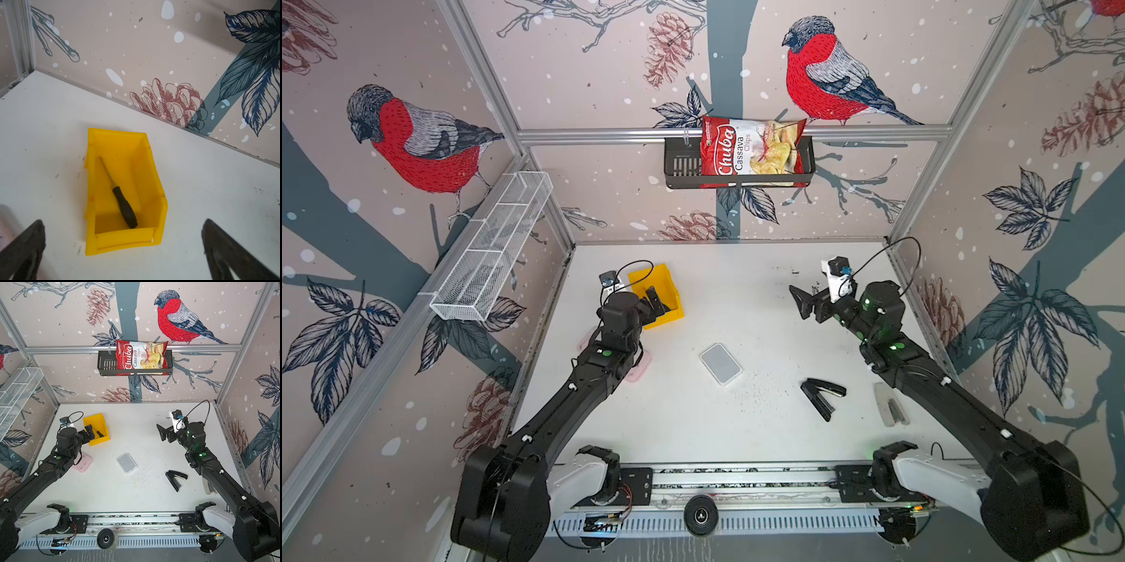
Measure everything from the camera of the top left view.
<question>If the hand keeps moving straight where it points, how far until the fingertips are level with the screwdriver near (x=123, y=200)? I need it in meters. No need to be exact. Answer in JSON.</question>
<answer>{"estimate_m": 0.15}</answer>
